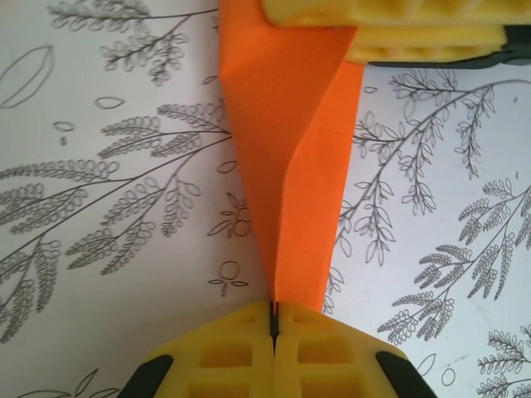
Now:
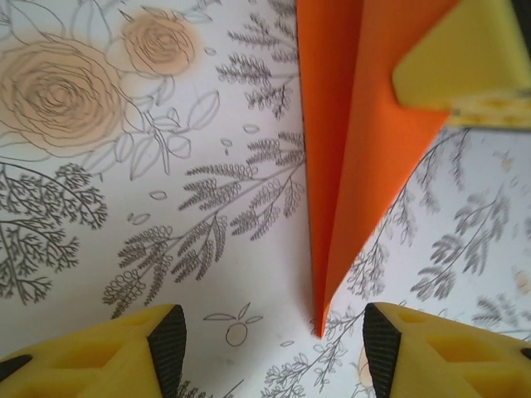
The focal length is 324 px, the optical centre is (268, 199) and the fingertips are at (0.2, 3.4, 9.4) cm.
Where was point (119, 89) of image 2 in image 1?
out of view
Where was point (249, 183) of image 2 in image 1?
[102, 187]
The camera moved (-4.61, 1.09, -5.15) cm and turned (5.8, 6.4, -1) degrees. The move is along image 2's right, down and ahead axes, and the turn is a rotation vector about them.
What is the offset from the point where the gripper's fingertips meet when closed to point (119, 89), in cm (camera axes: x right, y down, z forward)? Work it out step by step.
In image 1: out of view, so can't triangulate
Estimated depth ≈ 11.7 cm
Right of the camera = (x - centre x) · depth / focal length = (119 - 268) · 11.7 / 324 = -5.4 cm
Down from the camera = (y - centre y) · depth / focal length = (89 - 199) · 11.7 / 324 = -4.0 cm
Offset = (right, down, depth) - fingertips = (-5.4, -4.0, 11.7) - (0.2, 3.4, 9.4) = (-5.6, -7.4, 2.3) cm
Between the fingers? no
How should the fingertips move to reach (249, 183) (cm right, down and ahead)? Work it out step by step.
In image 1: (102, 187)
Lens distortion: small
Without the rotation = (102, 187) rotated by (-5.8, -6.4, 1) degrees = (53, 217)
Disparity in x = 53 - 249 = -196 px
Pixels from centre = 53 - 268 = -215 px
Depth = (focal length · move right - pixels from centre · move ahead) / disparity = (324 · (-4.61) - (-215) · (-5.15)) / (-196) = (-1493.64 - 1107.25) / (-196) = -2600.89 / (-196) = 13.3 cm
Right of the camera = (x - centre x) · depth / focal length = (249 - 268) · 13.3 / 324 = -0.8 cm
Down from the camera = (y - centre y) · depth / focal length = (183 - 199) · 13.3 / 324 = -0.7 cm
Offset = (right, down, depth) - fingertips = (-0.8, -0.7, 13.3) - (0.2, 3.4, 9.4) = (-1.0, -4.1, 3.9) cm
Between the fingers? no
